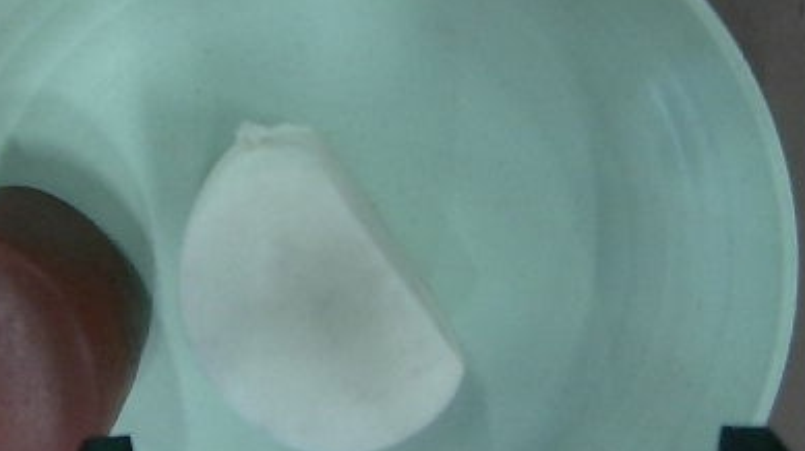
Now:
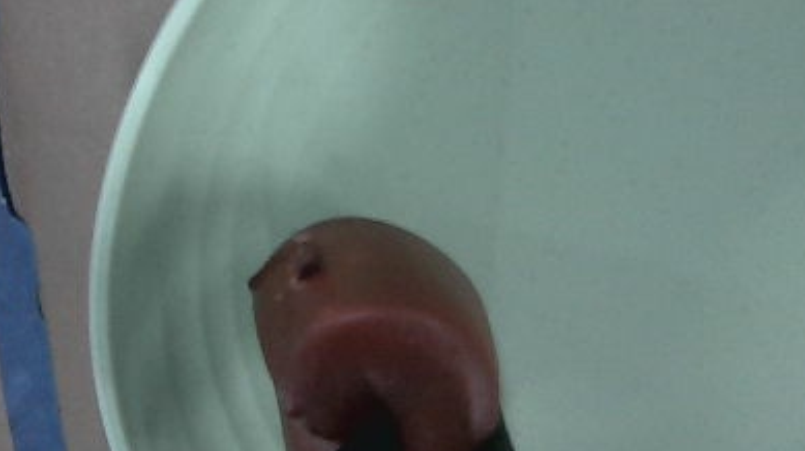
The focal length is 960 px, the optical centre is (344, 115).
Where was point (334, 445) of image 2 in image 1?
moved
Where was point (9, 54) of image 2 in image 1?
out of view
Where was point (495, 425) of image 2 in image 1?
on the gripper
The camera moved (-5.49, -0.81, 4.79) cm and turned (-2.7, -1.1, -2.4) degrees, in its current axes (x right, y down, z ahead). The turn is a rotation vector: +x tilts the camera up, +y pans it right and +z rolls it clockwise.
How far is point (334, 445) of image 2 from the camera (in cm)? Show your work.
Same point in image 1: it moved, so can't triangulate
Estimated depth ≈ 14.0 cm
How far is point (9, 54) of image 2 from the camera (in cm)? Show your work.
Same point in image 1: out of view, so can't triangulate
Estimated depth ≈ 15.9 cm
